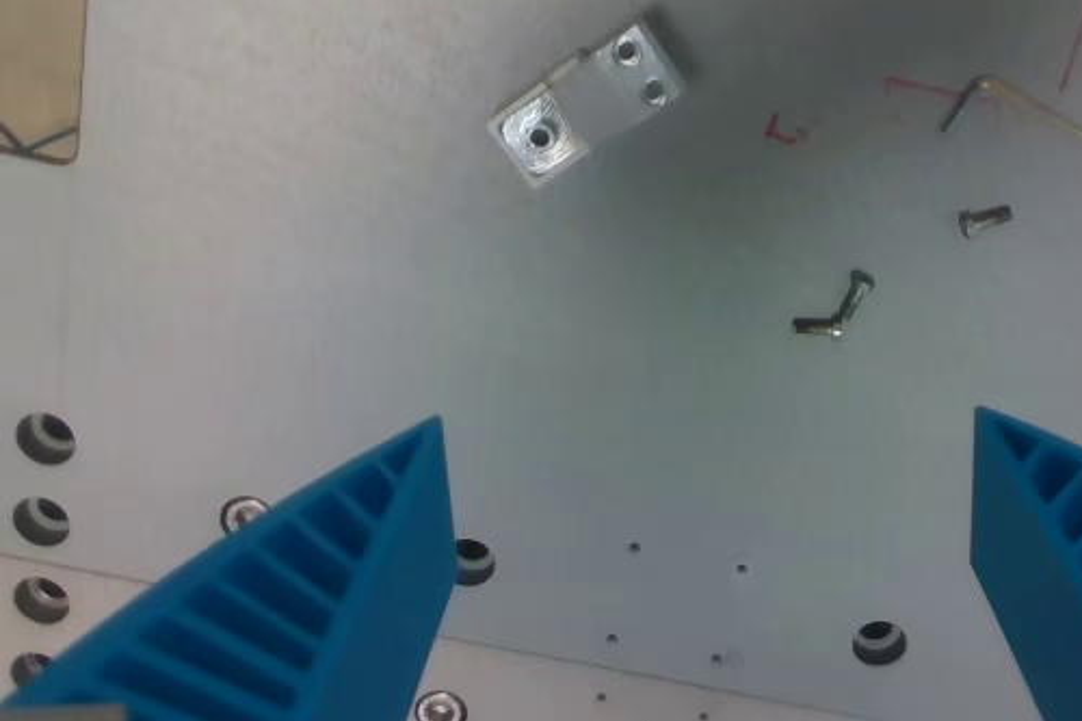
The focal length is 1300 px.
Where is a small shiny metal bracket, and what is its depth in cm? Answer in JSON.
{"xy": [589, 100], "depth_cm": 34.6}
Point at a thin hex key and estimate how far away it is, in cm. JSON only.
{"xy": [1052, 113], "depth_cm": 37.3}
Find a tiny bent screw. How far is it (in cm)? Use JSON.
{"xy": [858, 291], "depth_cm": 39.0}
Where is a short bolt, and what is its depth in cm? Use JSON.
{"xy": [985, 219], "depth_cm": 38.2}
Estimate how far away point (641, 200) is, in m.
0.383
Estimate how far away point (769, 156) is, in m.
0.378
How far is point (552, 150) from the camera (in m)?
0.354
